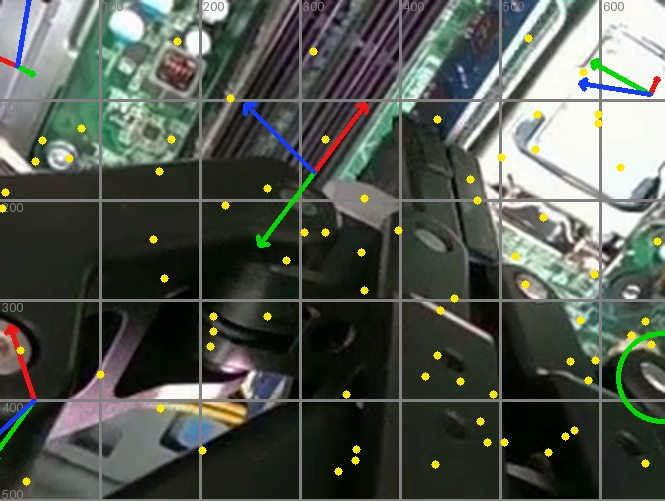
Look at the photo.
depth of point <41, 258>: 8.7 cm
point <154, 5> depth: 20.0 cm
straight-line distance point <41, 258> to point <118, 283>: 1.1 cm
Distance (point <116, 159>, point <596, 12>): 12.2 cm
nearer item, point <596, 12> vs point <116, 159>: point <596, 12>
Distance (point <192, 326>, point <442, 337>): 3.3 cm
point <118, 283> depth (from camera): 9.6 cm
